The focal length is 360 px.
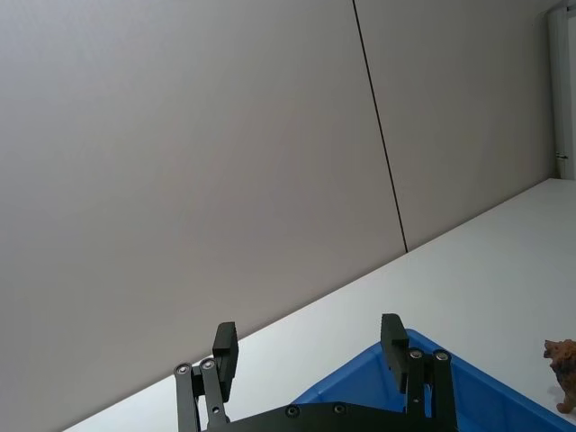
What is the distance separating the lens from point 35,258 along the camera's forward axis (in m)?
0.455

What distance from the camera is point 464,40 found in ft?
2.088

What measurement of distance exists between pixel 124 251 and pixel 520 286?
564mm

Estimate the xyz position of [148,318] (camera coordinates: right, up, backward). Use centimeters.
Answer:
(-20.9, -15.9, -52.2)

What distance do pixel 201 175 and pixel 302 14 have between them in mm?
285

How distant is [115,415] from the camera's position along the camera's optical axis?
48.8 cm

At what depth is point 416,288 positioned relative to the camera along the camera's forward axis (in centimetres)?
56.5

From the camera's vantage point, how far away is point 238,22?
49.8 centimetres

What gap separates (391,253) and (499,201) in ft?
0.927

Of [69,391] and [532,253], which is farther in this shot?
[532,253]

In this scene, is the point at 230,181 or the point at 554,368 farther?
the point at 230,181

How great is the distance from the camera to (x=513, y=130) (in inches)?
28.58

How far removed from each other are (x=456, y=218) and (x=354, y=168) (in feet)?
0.888

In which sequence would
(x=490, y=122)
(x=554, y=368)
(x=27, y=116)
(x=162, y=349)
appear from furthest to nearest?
(x=490, y=122) > (x=162, y=349) > (x=27, y=116) > (x=554, y=368)

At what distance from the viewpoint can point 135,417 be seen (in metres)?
0.474

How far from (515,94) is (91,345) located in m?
0.873

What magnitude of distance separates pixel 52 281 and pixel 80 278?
0.107 feet

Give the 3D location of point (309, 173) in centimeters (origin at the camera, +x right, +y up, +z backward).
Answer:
(3.2, 6.1, -58.2)

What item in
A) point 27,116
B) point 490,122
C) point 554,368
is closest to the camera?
point 554,368

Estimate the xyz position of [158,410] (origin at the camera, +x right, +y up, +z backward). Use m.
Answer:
(-0.176, -0.270, -0.474)

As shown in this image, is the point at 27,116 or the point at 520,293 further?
the point at 520,293

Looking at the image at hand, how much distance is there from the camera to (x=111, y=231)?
48.5 cm

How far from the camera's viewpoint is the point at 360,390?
367 millimetres
